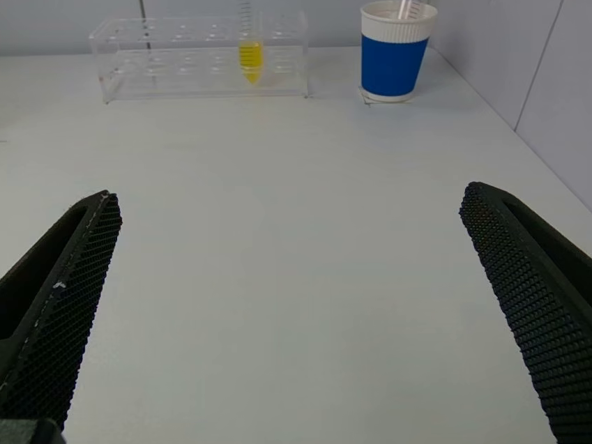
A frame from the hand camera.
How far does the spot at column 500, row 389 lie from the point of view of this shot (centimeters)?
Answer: 23.6 cm.
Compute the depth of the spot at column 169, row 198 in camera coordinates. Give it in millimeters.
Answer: Looks like 358 mm.
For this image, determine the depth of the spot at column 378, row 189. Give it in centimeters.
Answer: Looks like 37.7 cm.
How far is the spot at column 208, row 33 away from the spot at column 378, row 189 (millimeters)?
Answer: Roughly 418 mm.
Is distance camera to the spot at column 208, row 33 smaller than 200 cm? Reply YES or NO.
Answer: YES.
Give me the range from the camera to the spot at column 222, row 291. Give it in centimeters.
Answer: 28.1 cm or so.
